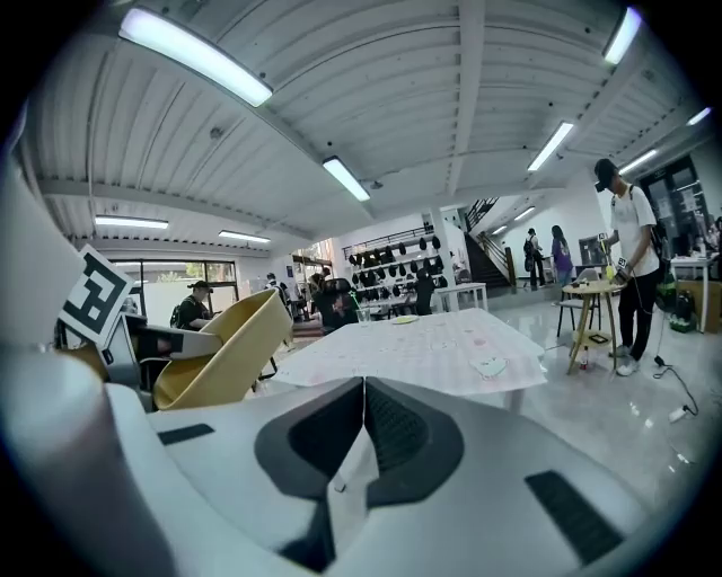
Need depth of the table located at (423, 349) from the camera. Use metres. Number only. 0.51
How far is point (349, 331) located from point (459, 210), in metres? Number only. 6.65
